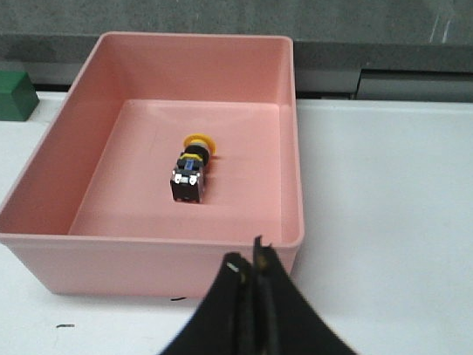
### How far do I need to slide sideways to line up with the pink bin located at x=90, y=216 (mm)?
left: 167 mm

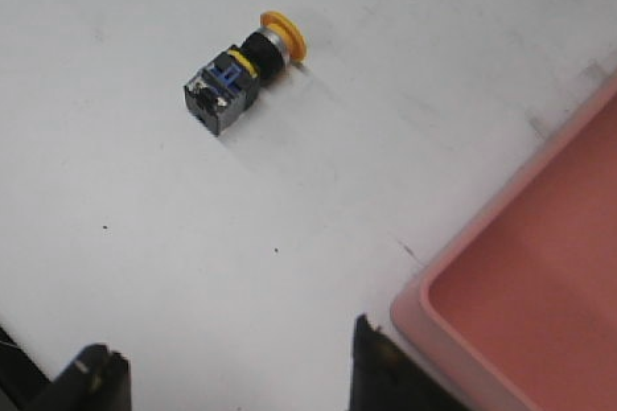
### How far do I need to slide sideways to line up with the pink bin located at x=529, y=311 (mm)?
right: 173 mm

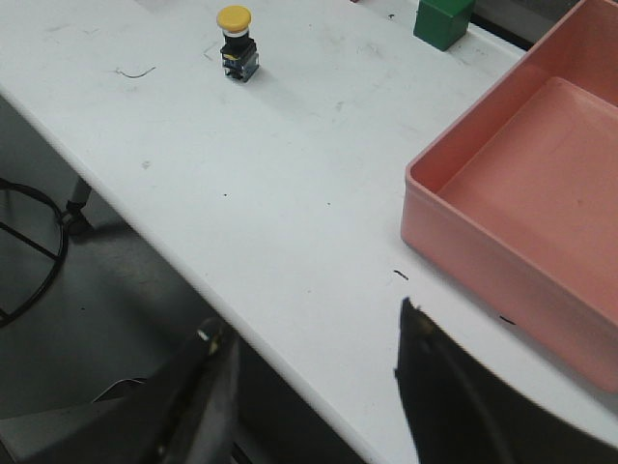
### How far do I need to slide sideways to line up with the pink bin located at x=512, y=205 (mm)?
right: 196 mm

